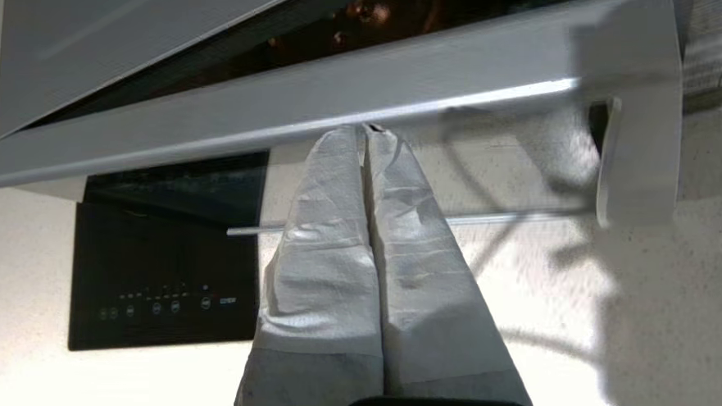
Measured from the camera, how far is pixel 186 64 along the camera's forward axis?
254 millimetres

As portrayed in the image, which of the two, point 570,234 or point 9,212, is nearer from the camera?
point 570,234

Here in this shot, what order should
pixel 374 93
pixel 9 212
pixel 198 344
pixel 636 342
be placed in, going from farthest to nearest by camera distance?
pixel 9 212, pixel 198 344, pixel 636 342, pixel 374 93

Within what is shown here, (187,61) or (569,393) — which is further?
(569,393)

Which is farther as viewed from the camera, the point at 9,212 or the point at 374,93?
the point at 9,212

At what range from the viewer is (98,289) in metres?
0.65

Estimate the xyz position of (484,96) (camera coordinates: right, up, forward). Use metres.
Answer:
(0.041, 0.036, 0.182)

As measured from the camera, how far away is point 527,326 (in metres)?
0.44

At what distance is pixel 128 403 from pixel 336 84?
1.813 ft

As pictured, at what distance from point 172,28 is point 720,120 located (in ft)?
1.27

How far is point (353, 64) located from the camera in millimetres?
204

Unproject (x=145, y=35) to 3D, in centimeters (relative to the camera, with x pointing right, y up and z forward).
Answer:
(-11.2, 8.7, 26.0)

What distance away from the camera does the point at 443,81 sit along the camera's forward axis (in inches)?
7.40

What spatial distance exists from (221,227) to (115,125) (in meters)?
0.31

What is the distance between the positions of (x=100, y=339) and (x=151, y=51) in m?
0.51

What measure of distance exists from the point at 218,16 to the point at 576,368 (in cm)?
36.2

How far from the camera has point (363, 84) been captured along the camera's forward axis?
0.20m

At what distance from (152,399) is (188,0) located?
49.2 cm

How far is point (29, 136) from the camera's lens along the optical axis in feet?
0.97

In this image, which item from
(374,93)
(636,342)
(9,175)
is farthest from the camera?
(636,342)

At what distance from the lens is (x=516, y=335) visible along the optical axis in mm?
443

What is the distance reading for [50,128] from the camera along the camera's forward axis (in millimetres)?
287

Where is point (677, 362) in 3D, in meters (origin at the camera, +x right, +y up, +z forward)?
(0.220, -0.111, 0.397)
